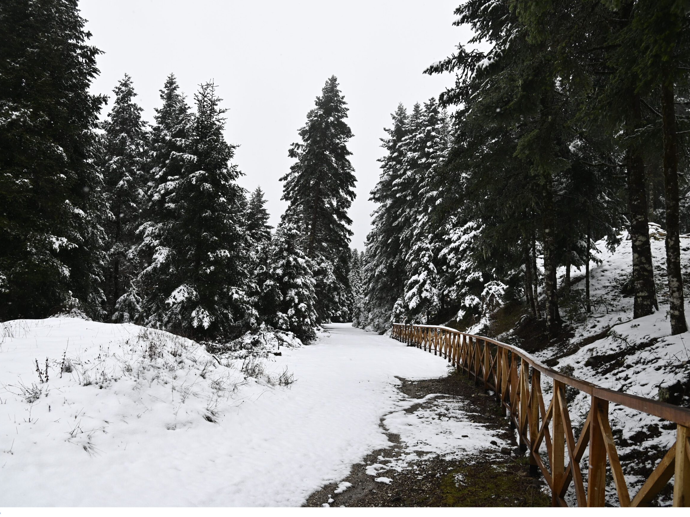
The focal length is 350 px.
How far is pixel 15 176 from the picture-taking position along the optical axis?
10.1 m

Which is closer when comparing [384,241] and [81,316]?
[81,316]

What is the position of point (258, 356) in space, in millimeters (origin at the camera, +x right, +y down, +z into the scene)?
(-2649, 2990, 10563)

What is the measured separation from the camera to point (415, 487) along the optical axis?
411cm

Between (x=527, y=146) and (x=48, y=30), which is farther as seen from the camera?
(x=48, y=30)

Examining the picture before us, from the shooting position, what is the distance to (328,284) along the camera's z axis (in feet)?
74.3

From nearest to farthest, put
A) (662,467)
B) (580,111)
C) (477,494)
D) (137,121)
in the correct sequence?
1. (662,467)
2. (477,494)
3. (580,111)
4. (137,121)

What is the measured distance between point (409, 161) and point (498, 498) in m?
23.1

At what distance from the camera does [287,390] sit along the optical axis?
7.55 meters

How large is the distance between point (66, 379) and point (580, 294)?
14.0m

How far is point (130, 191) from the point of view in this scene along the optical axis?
1871cm

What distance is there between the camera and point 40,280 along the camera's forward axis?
33.0ft

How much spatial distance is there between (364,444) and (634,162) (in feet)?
26.0

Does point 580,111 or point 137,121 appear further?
point 137,121

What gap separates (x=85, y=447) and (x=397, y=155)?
26772 mm

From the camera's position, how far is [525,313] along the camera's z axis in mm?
14386

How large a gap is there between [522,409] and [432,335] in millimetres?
11292

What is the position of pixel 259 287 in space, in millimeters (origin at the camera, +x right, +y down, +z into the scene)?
(-4211, 1431, 16966)

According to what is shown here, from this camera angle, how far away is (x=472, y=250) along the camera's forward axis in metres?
13.3

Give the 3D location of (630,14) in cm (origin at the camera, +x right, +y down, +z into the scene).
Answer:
(505, -433, 632)

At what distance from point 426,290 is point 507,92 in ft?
50.0

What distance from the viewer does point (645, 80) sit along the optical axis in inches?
166

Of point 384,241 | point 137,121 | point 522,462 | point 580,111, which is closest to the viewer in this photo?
point 522,462
